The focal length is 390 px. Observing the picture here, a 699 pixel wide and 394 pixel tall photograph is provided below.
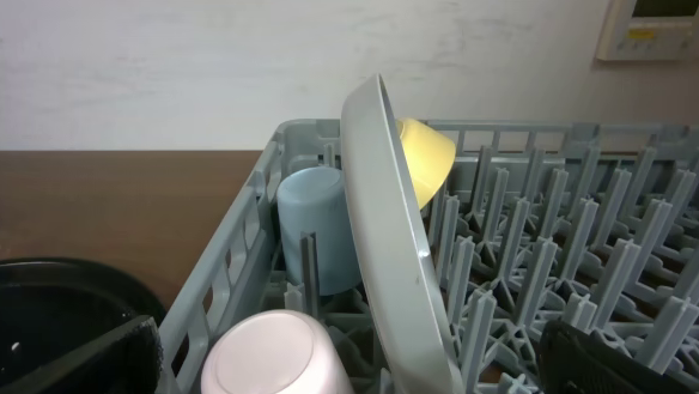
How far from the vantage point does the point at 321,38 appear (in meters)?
0.547

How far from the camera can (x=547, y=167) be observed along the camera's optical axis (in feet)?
1.465

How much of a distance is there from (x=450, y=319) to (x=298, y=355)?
0.166 metres

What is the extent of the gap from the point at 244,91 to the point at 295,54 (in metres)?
0.097

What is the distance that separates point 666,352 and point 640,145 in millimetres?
295

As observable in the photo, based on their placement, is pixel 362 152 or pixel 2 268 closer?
pixel 362 152

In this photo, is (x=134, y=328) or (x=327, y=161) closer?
(x=134, y=328)

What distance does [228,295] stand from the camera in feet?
0.822

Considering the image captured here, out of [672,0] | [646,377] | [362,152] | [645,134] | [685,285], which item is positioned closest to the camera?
[646,377]

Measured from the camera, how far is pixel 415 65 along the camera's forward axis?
564 millimetres

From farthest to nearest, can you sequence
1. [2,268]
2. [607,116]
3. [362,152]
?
[607,116]
[2,268]
[362,152]

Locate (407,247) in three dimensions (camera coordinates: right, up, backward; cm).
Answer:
(1.8, -1.6, -12.4)

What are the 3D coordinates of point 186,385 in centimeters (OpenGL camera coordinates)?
(-8.2, -9.4, -19.2)

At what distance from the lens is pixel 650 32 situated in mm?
533

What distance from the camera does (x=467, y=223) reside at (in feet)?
1.415

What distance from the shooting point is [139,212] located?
46.9cm

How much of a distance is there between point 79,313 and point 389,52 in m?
0.478

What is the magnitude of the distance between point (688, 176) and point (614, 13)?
276 mm

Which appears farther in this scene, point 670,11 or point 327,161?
point 670,11

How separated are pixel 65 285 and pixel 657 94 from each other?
792mm

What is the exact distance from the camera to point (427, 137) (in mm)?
347

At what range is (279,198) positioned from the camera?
0.289 m

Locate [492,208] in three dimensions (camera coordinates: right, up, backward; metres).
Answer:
(0.139, -0.012, -0.381)
